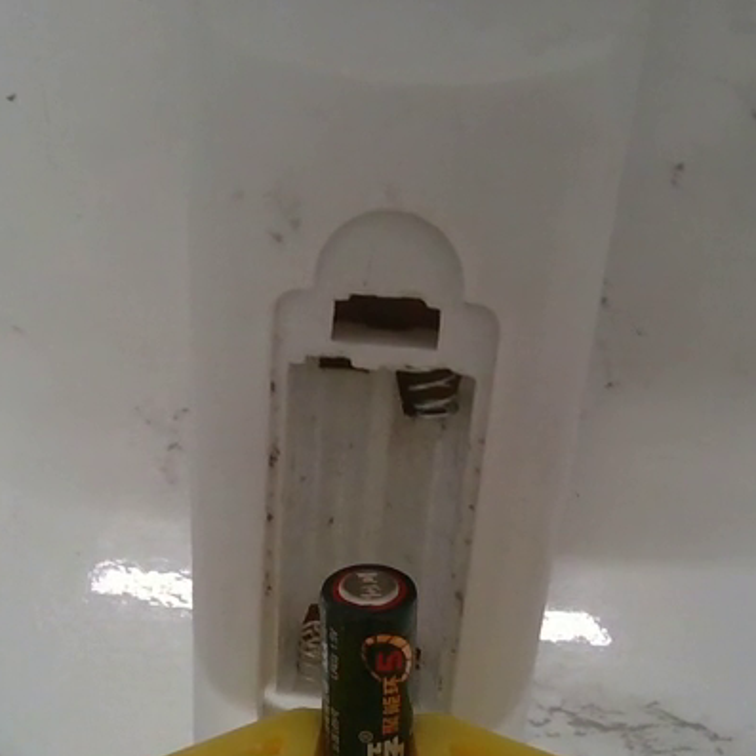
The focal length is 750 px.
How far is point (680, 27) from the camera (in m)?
0.088
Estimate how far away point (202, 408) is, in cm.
9.2
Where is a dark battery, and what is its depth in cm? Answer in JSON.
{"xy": [368, 635], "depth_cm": 7.7}
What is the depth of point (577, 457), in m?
0.107
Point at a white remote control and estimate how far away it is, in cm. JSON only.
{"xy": [402, 244], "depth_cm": 8.1}
